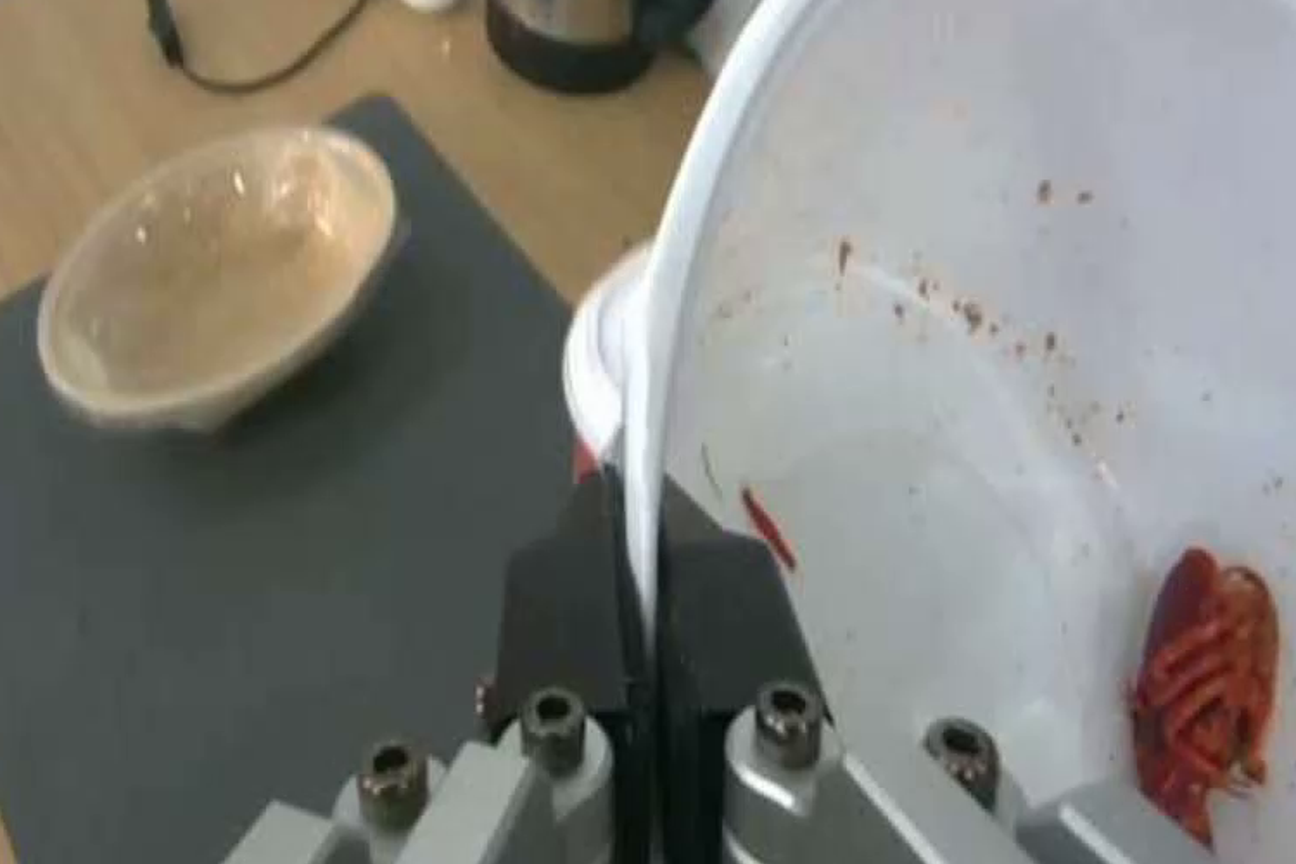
width of the bowl seen at [237, 258] in scene ... 15.0 cm
